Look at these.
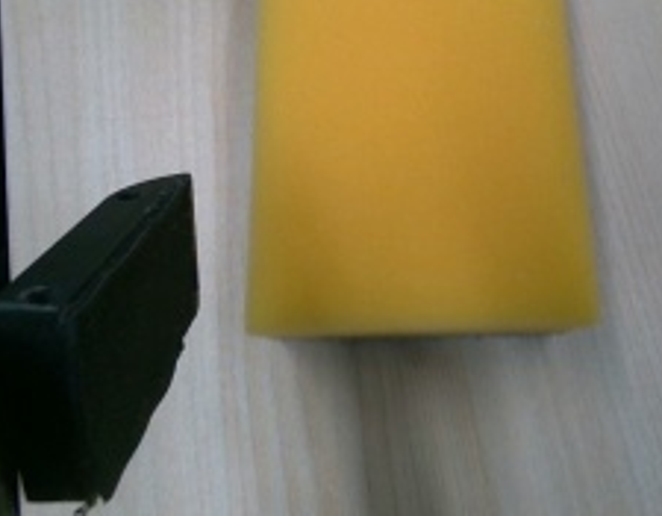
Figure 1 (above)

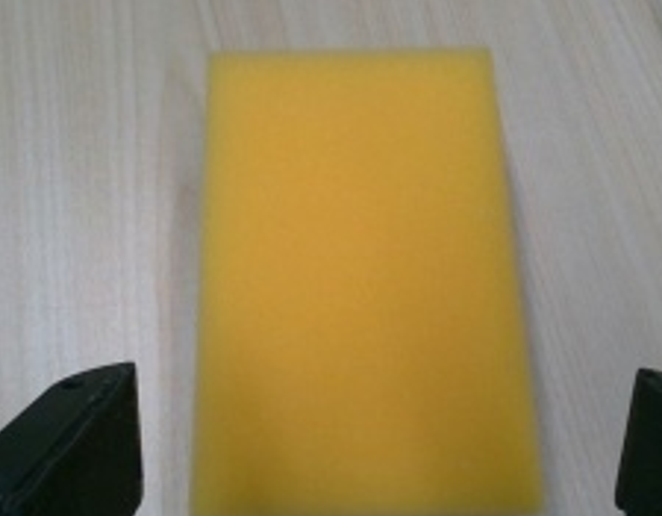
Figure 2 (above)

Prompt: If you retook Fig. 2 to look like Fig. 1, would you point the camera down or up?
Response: down

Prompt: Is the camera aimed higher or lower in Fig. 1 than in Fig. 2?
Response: lower

